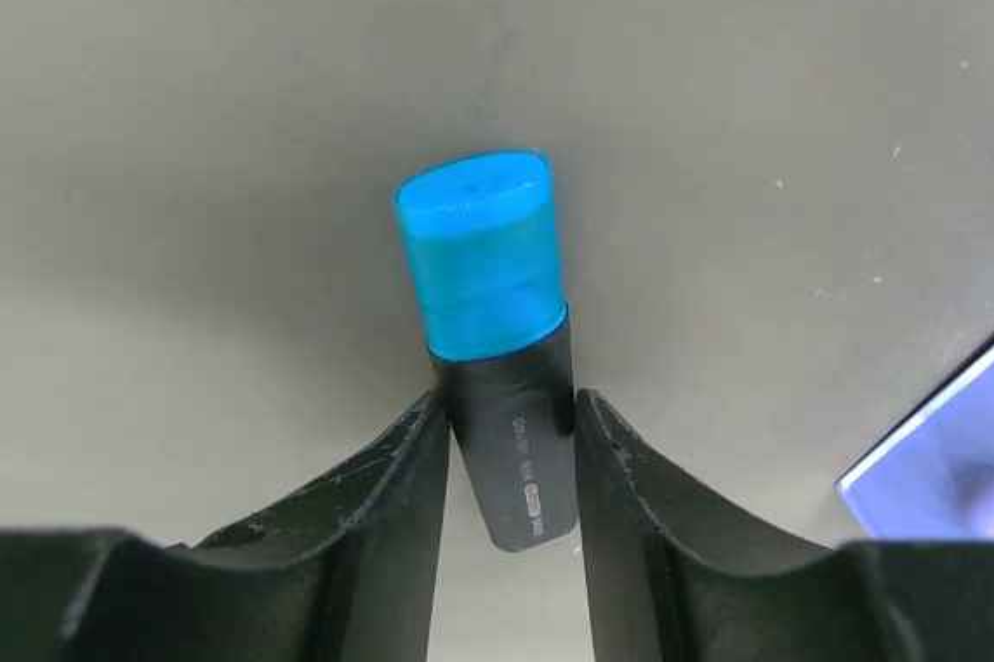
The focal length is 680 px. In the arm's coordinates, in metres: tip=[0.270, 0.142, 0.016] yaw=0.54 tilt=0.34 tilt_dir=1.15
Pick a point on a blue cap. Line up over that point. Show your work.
Blue cap: at (494, 334)
Where the gripper would land: (509, 412)
Offset right in the image ≈ -0.006 m
Offset up in the image ≈ 0.031 m
Image right, in the arm's axes = (cos(yaw), sin(yaw)) = (cos(0.54), sin(0.54)) = (0.858, 0.514)
Image up, in the arm's axes = (-sin(yaw), cos(yaw)) = (-0.514, 0.858)
Move = offset right · image right + offset up · image up = -0.006 · (0.858, 0.514) + 0.031 · (-0.514, 0.858) = (-0.021, 0.024) m
Goal = tip + move = (0.270, 0.142) + (-0.021, 0.024) = (0.249, 0.166) m
Length of the move = √((-0.021)² + 0.024²) = 0.032 m
Lined up already (within 0.02 m)? 0.032 ≥ 0.02, so no
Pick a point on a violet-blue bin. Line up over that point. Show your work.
Violet-blue bin: at (970, 473)
Where the gripper would land: (509, 412)
Offset right in the image ≈ 0.122 m
Offset up in the image ≈ -0.036 m
Image right, in the arm's axes = (cos(yaw), sin(yaw)) = (cos(0.54), sin(0.54)) = (0.858, 0.514)
Image up, in the arm's axes = (-sin(yaw), cos(yaw)) = (-0.514, 0.858)
Move = offset right · image right + offset up · image up = 0.122 · (0.858, 0.514) + (-0.036) · (-0.514, 0.858) = (0.123, 0.032) m
Goal = tip + move = (0.270, 0.142) + (0.123, 0.032) = (0.393, 0.174) m
Length of the move = √(0.123² + 0.032²) = 0.127 m
Lined up already (within 0.02 m)? 0.127 ≥ 0.02, so no
